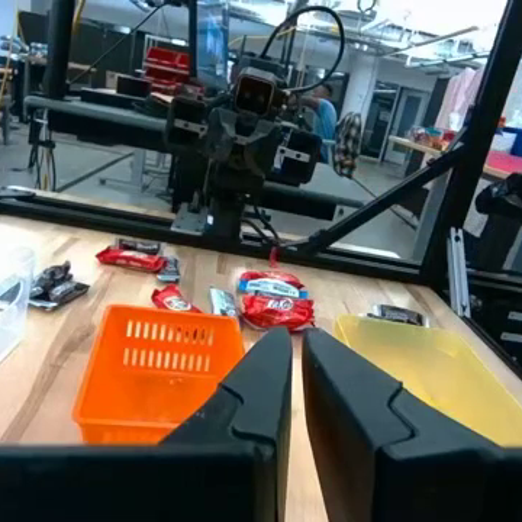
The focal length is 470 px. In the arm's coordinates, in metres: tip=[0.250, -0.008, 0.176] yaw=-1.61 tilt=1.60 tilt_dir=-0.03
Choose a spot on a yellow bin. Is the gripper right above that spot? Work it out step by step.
Yellow bin: at (419, 354)
Where the gripper would land: below the image
Gap right in the image: about 0.184 m
Gap up in the image: about 0.320 m
Image right, in the arm's axes = (cos(yaw), sin(yaw)) = (cos(-1.61), sin(-1.61)) = (-0.039, -0.999)
Image up, in the arm's axes = (-sin(yaw), cos(yaw)) = (0.999, -0.039)
Move = gap right * image right + gap up * image up = 0.184 * (-0.039, -0.999) + 0.320 * (0.999, -0.039) = (0.313, -0.196) m
Goal = tip + move = (0.250, -0.008) + (0.313, -0.196) = (0.563, -0.204) m
Distance to move = sqrt(0.313^2 + (-0.196)^2) = 0.369 m
Lined up (within 0.02 m)? 0.369 >= 0.02, so no
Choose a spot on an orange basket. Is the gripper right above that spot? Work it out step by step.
Orange basket: at (166, 355)
Where the gripper would land: below the image
Gap right in the image: about -0.060 m
Gap up in the image: about 0.270 m
Image right, in the arm's axes = (cos(yaw), sin(yaw)) = (cos(-1.61), sin(-1.61)) = (-0.039, -0.999)
Image up, in the arm's axes = (-sin(yaw), cos(yaw)) = (0.999, -0.039)
Move = gap right * image right + gap up * image up = -0.060 * (-0.039, -0.999) + 0.270 * (0.999, -0.039) = (0.272, 0.049) m
Goal = tip + move = (0.250, -0.008) + (0.272, 0.049) = (0.522, 0.041) m
Distance to move = sqrt(0.272^2 + 0.049^2) = 0.276 m
Lined up (within 0.02 m)? 0.276 >= 0.02, so no
